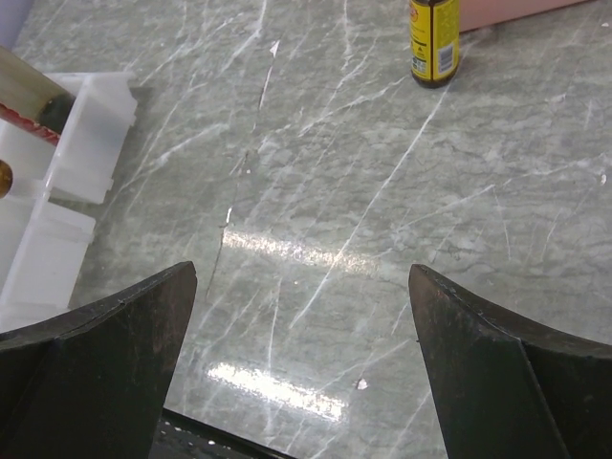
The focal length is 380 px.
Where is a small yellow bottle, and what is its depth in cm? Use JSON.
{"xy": [434, 18], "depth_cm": 29.5}
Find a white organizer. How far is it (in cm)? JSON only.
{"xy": [45, 236], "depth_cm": 39.4}
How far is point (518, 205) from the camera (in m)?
0.321
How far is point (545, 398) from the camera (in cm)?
6.1
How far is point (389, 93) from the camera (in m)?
0.388
